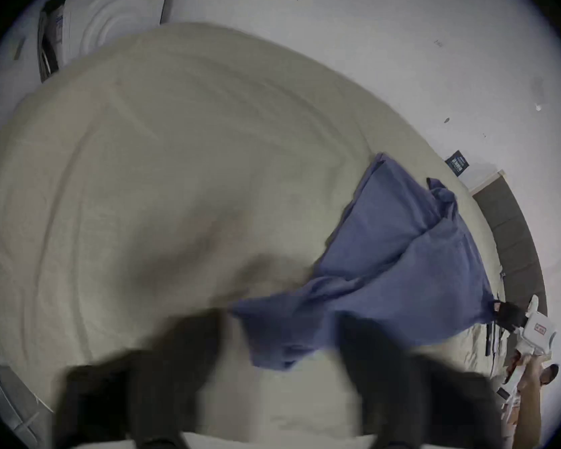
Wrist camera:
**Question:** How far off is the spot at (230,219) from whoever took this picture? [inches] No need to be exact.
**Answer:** Roughly 6 inches.

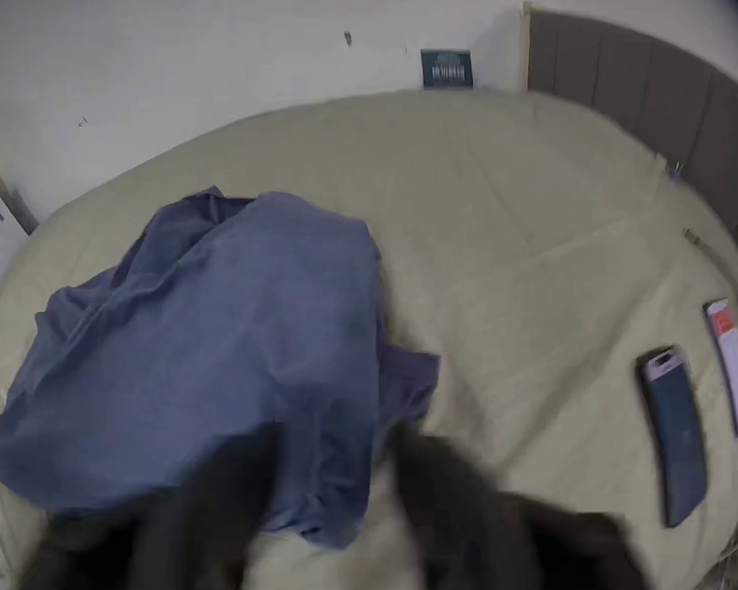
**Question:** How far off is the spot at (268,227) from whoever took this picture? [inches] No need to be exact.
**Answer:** Roughly 8 inches.

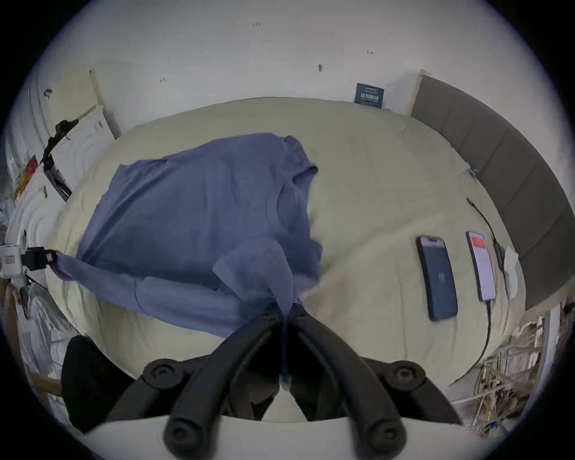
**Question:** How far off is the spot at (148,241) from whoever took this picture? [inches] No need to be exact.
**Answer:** Roughly 9 inches.

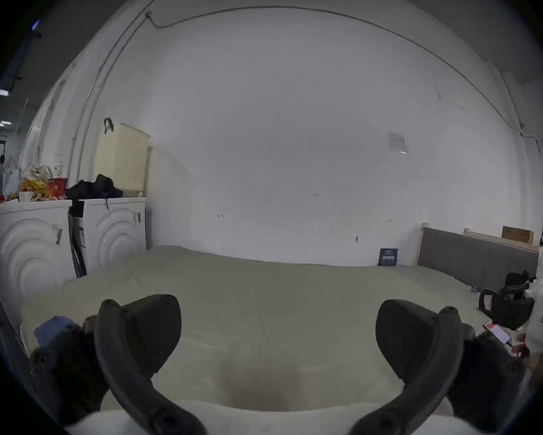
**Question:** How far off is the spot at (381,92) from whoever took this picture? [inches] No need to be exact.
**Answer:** Roughly 40 inches.

